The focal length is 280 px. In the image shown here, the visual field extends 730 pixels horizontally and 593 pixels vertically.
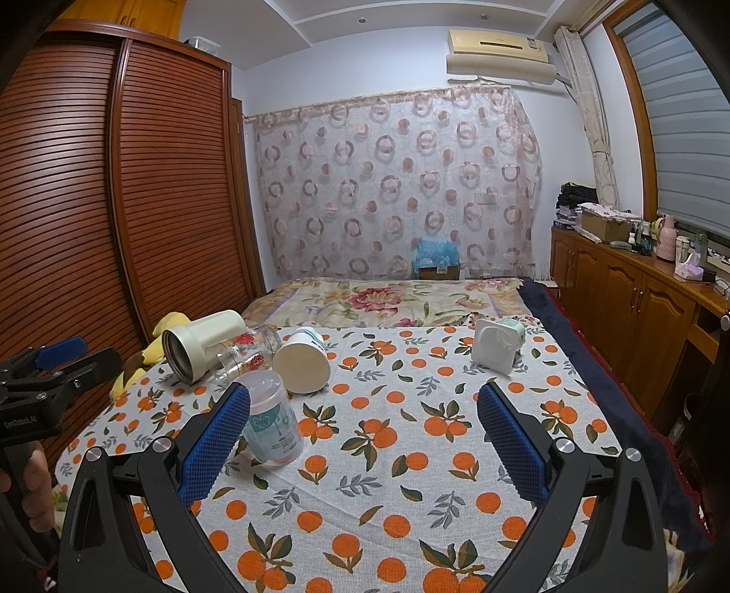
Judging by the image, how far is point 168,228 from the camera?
0.896 metres

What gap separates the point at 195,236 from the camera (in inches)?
41.80

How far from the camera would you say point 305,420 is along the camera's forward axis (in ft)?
0.965

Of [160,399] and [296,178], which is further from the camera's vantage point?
[296,178]

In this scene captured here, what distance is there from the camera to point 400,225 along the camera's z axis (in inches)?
84.97

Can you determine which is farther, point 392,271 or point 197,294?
point 392,271

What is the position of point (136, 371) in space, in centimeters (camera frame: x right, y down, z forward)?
(-56.7, 16.1, 51.6)

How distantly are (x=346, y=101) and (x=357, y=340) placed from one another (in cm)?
219.5

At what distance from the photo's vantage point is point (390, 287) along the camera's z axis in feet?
4.984

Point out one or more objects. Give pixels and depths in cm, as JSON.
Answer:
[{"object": "white square cup", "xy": [497, 342], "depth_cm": 33.1}]

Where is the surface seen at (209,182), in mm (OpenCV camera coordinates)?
(-741, -600, 1110)

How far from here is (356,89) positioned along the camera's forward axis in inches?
70.00

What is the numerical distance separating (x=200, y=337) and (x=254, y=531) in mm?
290

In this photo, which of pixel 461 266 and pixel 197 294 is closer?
pixel 197 294

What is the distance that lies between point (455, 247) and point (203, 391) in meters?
2.040

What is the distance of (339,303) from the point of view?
1.375 m

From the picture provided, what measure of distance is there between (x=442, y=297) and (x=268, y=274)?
5.731 feet

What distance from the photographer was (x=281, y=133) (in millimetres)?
2007
